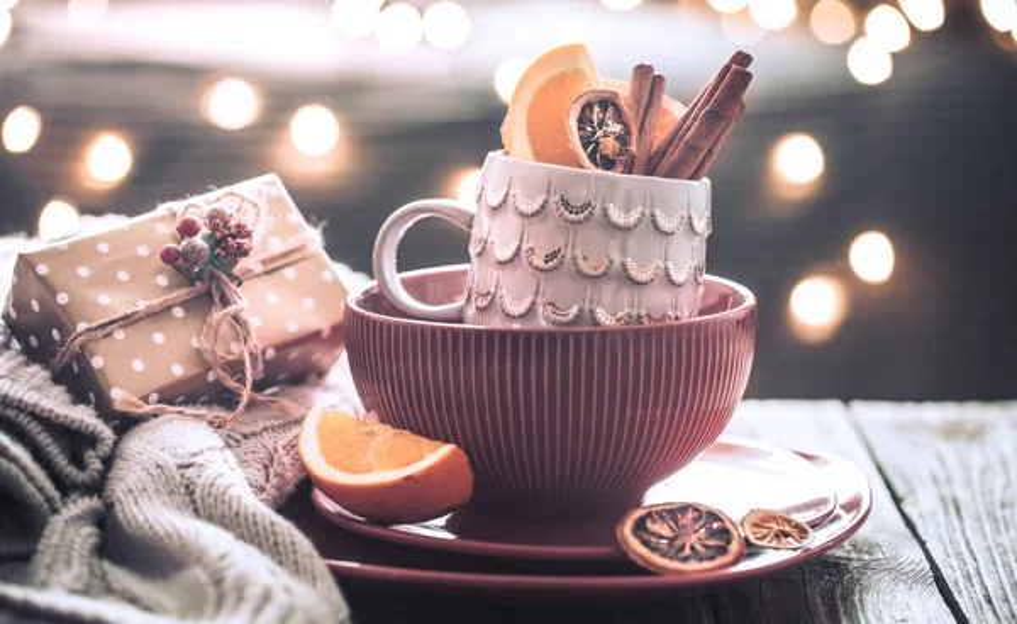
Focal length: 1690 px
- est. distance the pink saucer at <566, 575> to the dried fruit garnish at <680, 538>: 43 mm
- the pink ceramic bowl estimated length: 138 mm
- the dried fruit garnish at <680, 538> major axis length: 45 mm
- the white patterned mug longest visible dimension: 121 mm
